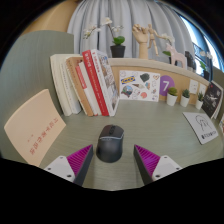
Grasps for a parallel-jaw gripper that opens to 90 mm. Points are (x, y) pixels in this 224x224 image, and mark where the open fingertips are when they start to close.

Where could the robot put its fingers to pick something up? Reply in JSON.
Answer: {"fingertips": [[96, 140], [127, 145]]}

